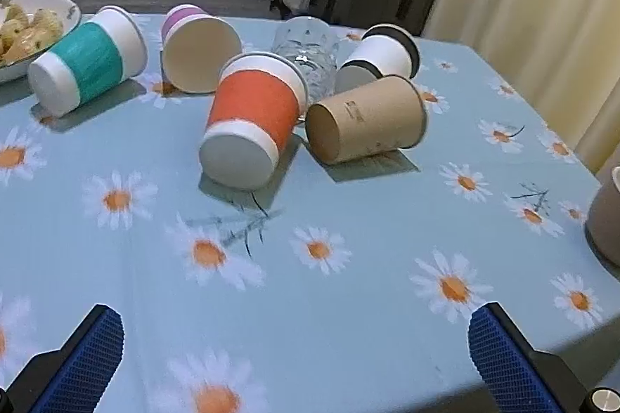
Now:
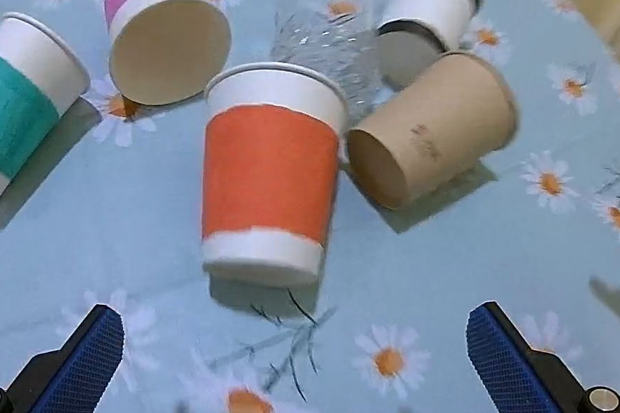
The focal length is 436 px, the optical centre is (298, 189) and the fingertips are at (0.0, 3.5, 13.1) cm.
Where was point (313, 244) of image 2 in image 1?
[273, 143]
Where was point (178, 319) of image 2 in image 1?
[172, 194]
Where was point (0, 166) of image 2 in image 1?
[80, 85]
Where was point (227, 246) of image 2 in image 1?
[219, 128]
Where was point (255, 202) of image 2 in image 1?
[241, 109]
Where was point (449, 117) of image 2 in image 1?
[376, 104]
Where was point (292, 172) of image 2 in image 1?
[268, 104]
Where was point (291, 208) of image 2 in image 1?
[263, 118]
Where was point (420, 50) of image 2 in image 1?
[367, 79]
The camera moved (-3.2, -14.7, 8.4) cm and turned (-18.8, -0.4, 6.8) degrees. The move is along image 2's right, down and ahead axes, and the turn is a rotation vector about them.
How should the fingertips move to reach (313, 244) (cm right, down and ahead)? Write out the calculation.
Match in image 1: (273, 143)
Lens distortion: small
Corrected for the turn = (273, 143) rotated by (18.8, 0.4, -6.8) degrees = (259, -9)
Shift in y = -9 - 244 = -253 px
Pixels from centre = -9 - 189 = -198 px
Depth = (focal length * move down - pixels from centre * move ahead) / shift = (436 * (-14.7) - (-198) * 8.4) / (-253) = (-6409.2 - (-1663.2)) / (-253) = -4746 / (-253) = 18.8 cm
Right of the camera = (x - centre x) * depth / focal length = (313 - 298) * 18.8 / 436 = 0.6 cm
Down from the camera = (y - centre y) * depth / focal length = (244 - 189) * 18.8 / 436 = 2.4 cm
Offset = (right, down, depth) - fingertips = (0.6, 2.4, 18.8) - (0.0, 3.5, 13.1) = (0.6, -1.1, 5.7) cm
Between the fingers? no
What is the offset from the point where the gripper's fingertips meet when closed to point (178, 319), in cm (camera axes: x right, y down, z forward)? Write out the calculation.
Match in image 1: (172, 194)
Lens distortion: small
Corrected for the turn = (172, 194) rotated by (18.8, 0.4, -6.8) degrees = (162, 63)
Shift in y = 63 - 319 = -256 px
Pixels from centre = 63 - 189 = -126 px
Depth = (focal length * move down - pixels from centre * move ahead) / shift = (436 * (-14.7) - (-126) * 8.4) / (-256) = (-6409.2 - (-1058.4)) / (-256) = -5350.8 / (-256) = 20.9 cm
Right of the camera ~ -6.1 cm
Down from the camera ~ 6.6 cm
Offset = (right, down, depth) - fingertips = (-6.1, 6.6, 20.9) - (0.0, 3.5, 13.1) = (-6.1, 3.1, 7.8) cm
Between the fingers? no
